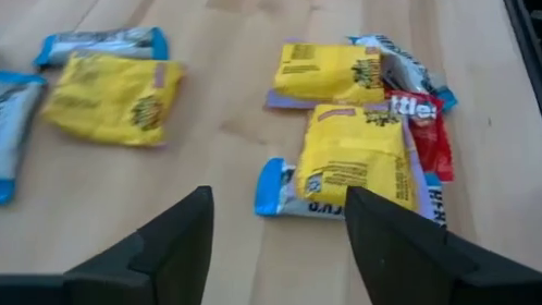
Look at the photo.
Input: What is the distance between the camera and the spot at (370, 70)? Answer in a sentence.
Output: The camera sees the spot at (370, 70) at a depth of 23.5 cm.
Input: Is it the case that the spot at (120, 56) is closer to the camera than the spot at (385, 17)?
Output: yes
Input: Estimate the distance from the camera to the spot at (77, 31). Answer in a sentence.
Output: The depth at the spot at (77, 31) is 25.9 cm.
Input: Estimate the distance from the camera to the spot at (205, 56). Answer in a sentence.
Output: From where the picture was taken, the spot at (205, 56) is about 26.2 cm away.
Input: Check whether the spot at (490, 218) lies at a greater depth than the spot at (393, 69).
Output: no
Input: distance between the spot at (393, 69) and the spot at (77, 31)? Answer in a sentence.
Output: Taking depth into account, the spot at (393, 69) and the spot at (77, 31) are 24.1 cm apart.
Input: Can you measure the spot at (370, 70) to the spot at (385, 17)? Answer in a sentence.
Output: The distance from the spot at (370, 70) to the spot at (385, 17) is 11.1 cm.
